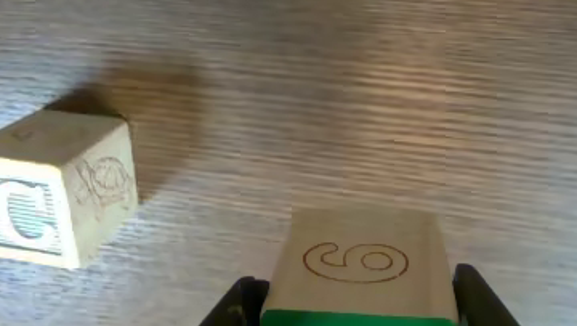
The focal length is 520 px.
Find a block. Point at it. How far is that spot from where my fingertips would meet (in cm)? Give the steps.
Where the fingertips would meet: pixel (339, 306), depth: about 9.5 cm
Block: pixel (45, 174), depth: about 12.2 cm
Ahead = object depth - fingertip depth = 12.2 - 9.5 = 2.7 cm
Right of the fingertips: about -7.0 cm
Down from the fingertips: about -2.1 cm
Total distance = sqrt(ahead^2 + right^2 + down^2) = sqrt(2.7^2 + (-7.0)^2 + (-2.1)^2) = 7.8 cm
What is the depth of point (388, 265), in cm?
8.6
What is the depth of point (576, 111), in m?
0.12
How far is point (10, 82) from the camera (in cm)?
15.1
